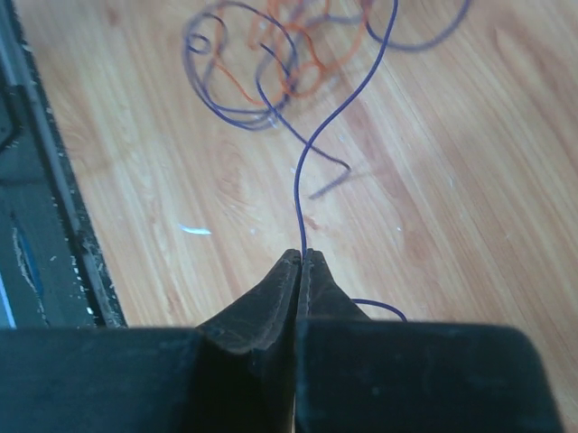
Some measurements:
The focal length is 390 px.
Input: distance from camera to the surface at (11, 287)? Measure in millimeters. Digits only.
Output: 431
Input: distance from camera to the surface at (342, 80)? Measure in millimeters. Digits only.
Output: 248
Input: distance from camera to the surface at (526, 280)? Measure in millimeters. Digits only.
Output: 199
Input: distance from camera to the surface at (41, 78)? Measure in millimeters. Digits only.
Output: 408
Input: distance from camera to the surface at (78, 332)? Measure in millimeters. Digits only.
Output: 36
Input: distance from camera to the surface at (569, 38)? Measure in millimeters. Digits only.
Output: 186
